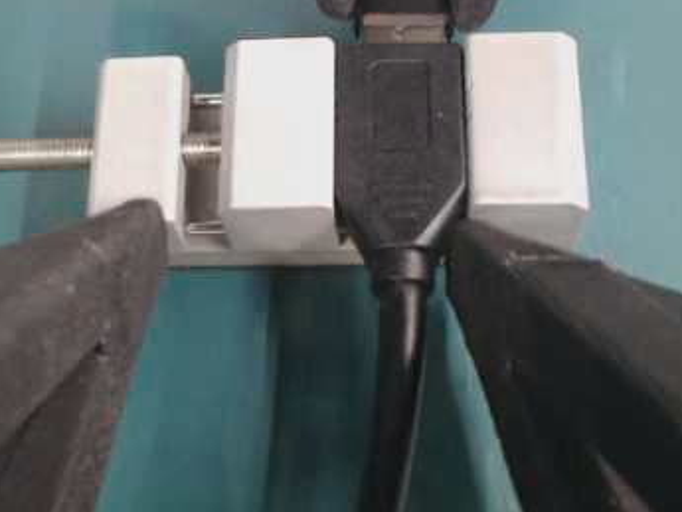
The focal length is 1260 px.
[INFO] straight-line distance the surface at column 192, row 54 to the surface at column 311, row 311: 0.05 m
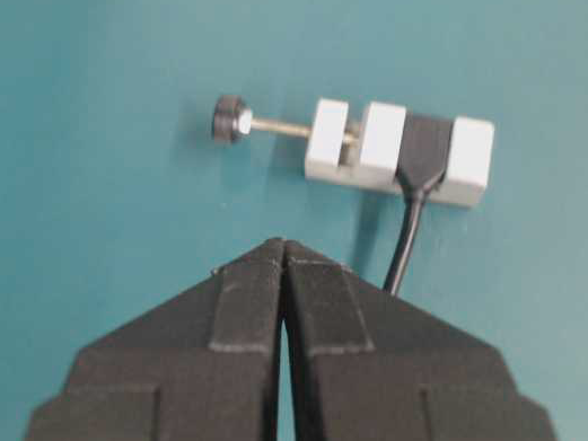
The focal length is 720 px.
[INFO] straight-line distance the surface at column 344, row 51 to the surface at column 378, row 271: 0.10 m
